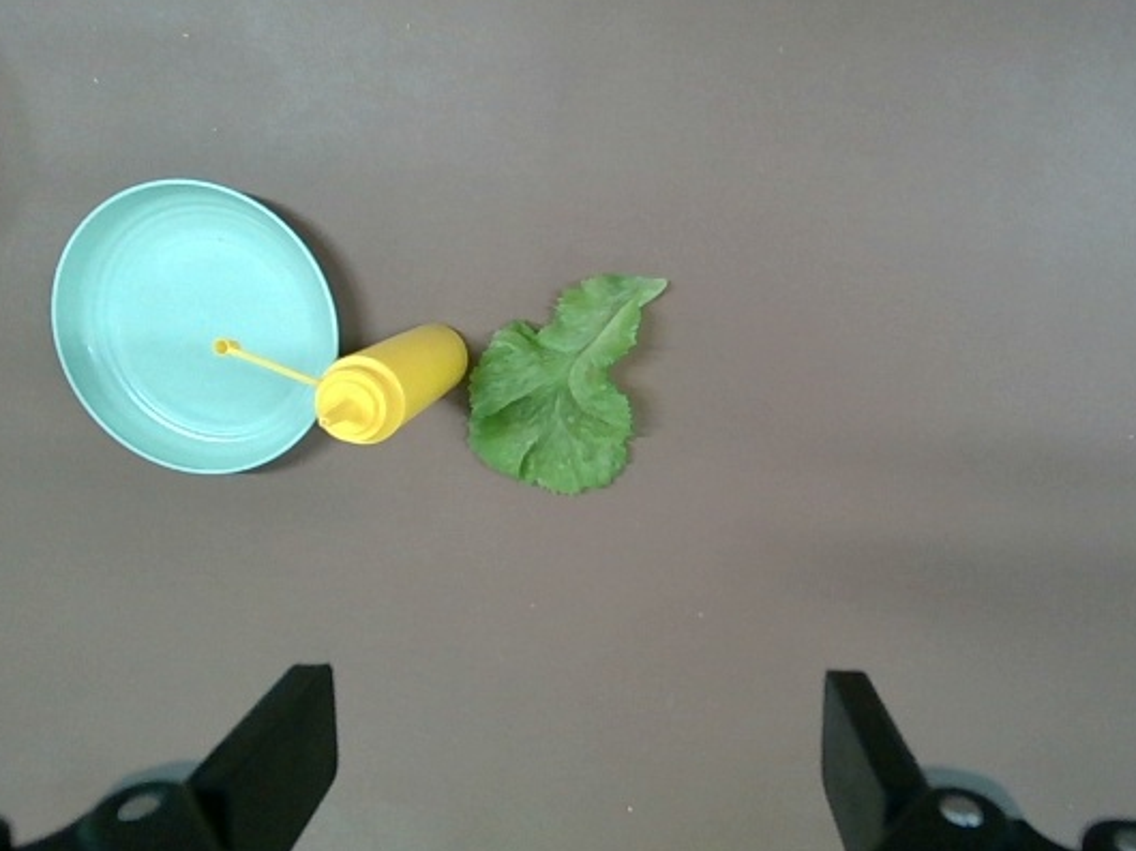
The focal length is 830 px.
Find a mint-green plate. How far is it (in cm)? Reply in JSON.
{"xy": [181, 264], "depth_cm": 56.1}
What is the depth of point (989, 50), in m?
0.51
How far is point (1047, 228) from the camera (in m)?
0.53
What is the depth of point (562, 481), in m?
0.57
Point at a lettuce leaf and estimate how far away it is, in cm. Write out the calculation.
Location: (547, 410)
Endpoints: (534, 482), (578, 286)
Apparent span = √((578 − 534)² + (482 − 286)²) = 201 px
True span ≈ 13.9 cm
Distance from the camera = focal length × true span / apparent span = 830 × 13.9 / 201 = 57.4 cm
